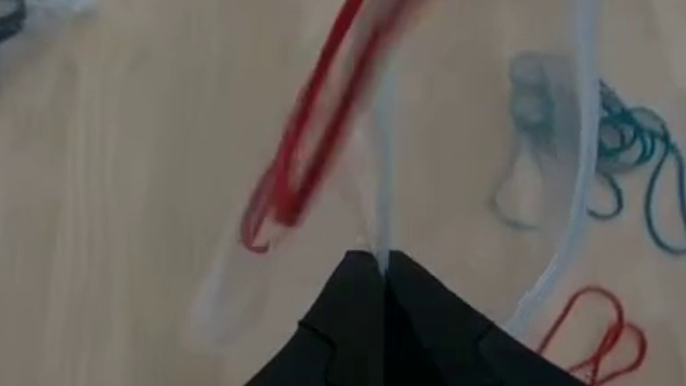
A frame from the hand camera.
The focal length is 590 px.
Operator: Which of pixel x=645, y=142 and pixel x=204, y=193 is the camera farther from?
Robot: pixel x=645, y=142
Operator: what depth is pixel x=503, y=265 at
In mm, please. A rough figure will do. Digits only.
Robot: 339
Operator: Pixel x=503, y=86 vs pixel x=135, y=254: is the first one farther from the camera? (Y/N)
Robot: Y
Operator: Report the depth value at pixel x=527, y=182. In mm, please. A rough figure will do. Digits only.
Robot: 360
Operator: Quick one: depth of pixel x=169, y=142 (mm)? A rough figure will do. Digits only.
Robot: 324
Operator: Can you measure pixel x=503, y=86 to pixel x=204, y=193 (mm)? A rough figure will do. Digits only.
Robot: 201
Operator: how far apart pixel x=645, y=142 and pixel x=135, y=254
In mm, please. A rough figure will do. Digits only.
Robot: 322
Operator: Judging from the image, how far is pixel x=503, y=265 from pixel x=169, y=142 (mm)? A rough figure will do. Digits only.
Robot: 201
